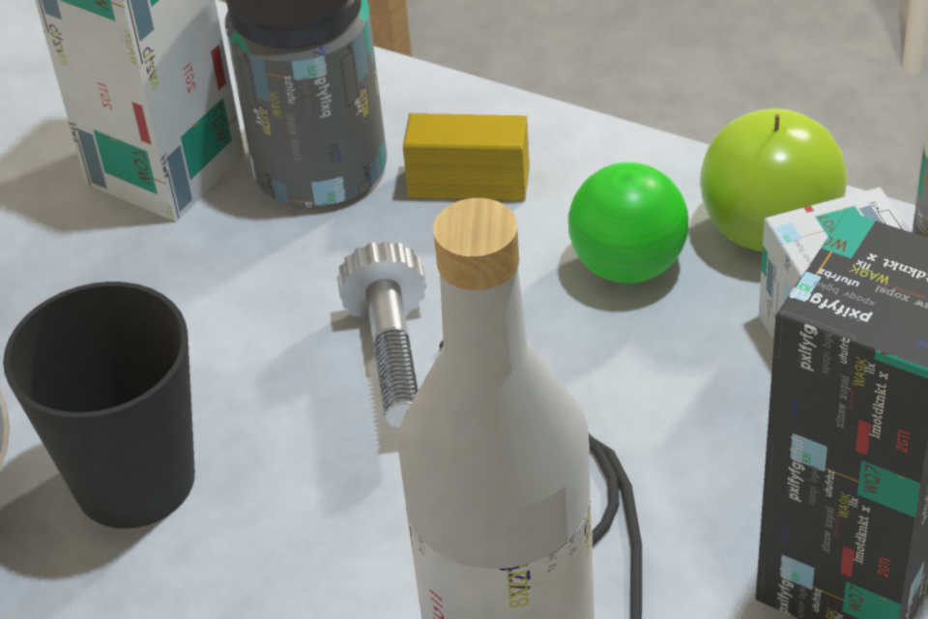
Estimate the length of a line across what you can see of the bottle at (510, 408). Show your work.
Real size ~ 6.9 cm
Edge pixels: (405, 413), (579, 406)
Apparent size = sqrt((579 - 405)**2 + (413 - 406)**2) = 174 px
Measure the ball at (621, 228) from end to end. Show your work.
Real size ~ 6.5 cm
Edge pixels: (585, 265), (670, 180)
Apparent size = sqrt((670 - 585)**2 + (265 - 180)**2) = 120 px
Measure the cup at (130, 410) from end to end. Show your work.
Real size ~ 12.3 cm
Edge pixels: (62, 292), (183, 501)
Apparent size = sqrt((183 - 62)**2 + (501 - 292)**2) = 241 px
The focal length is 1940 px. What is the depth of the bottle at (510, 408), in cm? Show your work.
Distance from the camera = focal length * real size / apparent size = 1940 * 6.9 / 174 = 76.9 cm
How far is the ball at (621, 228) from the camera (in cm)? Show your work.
Distance from the camera = focal length * real size / apparent size = 1940 * 6.5 / 120 = 105.1 cm
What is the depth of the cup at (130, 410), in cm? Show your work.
Distance from the camera = focal length * real size / apparent size = 1940 * 12.3 / 241 = 99.0 cm
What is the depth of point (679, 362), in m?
1.044
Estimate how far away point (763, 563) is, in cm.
91.0
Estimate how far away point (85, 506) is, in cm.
98.4
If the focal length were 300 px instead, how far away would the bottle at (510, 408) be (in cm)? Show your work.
Distance from the camera = focal length * real size / apparent size = 300 * 6.9 / 174 = 11.9 cm
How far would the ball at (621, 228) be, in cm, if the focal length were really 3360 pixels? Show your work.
Distance from the camera = focal length * real size / apparent size = 3360 * 6.5 / 120 = 182.0 cm
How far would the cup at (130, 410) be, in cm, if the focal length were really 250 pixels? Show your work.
Distance from the camera = focal length * real size / apparent size = 250 * 12.3 / 241 = 12.8 cm
